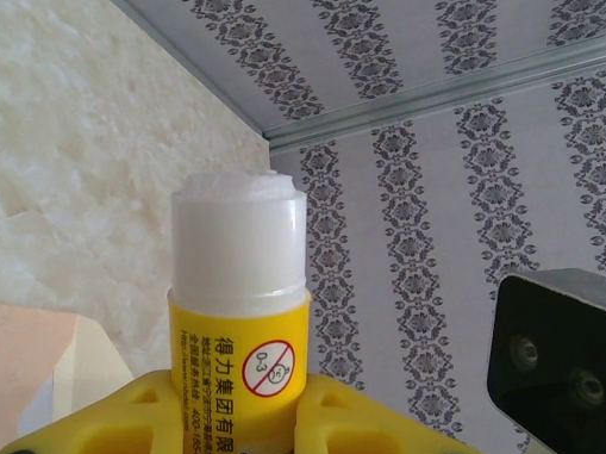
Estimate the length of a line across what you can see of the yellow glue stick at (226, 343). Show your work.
Real span ≈ 2.3 cm
Opposite edges: (172, 343), (306, 343)
Apparent span = 306 - 172 = 134 px
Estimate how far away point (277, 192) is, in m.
0.07
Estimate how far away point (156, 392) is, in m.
0.08
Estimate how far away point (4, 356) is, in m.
0.31
